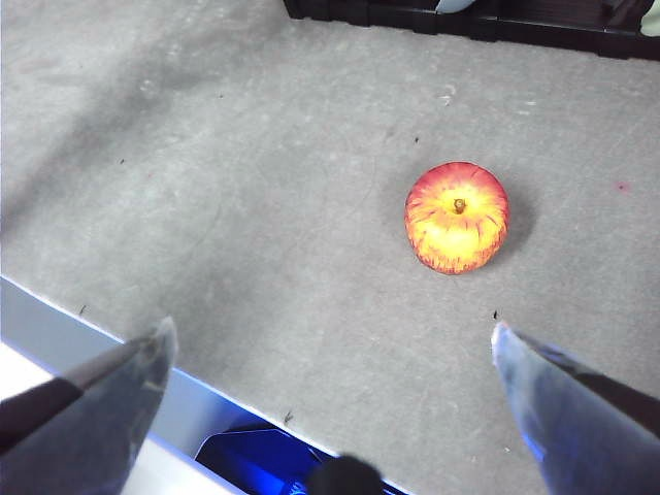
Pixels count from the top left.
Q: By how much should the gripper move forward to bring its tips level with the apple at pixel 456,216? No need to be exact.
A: 0.17 meters
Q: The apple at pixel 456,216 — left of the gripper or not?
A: No
